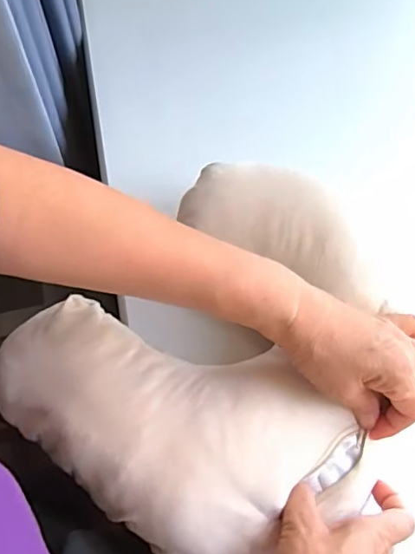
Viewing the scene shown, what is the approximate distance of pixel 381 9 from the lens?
870 mm

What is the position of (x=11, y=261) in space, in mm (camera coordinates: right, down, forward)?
(-109, -9, 308)

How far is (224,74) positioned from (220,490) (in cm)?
88.5

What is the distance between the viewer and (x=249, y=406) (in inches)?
14.04

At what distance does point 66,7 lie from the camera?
2.234 feet

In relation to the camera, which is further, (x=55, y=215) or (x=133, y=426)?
(x=133, y=426)

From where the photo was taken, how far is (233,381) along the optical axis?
37.6 cm

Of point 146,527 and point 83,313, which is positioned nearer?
point 146,527

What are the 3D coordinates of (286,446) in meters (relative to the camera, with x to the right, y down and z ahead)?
(0.053, 0.112, 0.350)

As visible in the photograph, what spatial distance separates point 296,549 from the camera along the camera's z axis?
308 mm

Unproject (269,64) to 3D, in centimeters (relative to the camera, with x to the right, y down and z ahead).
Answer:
(12.1, -41.4, 100.5)

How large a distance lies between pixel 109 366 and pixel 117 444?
0.174 ft

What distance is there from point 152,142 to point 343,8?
1.570ft

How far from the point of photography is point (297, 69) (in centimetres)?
100.2

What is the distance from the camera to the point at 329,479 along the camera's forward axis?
369 millimetres

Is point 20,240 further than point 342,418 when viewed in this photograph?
No

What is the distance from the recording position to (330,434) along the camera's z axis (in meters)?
0.364

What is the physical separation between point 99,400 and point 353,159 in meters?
0.699

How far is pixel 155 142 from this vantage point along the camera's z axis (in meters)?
1.164

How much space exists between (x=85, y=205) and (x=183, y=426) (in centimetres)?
15.4

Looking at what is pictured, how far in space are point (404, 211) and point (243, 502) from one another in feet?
2.081

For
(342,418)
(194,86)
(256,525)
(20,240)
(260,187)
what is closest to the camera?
(20,240)

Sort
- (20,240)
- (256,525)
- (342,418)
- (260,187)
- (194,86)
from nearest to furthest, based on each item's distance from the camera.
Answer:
(20,240) → (256,525) → (342,418) → (260,187) → (194,86)
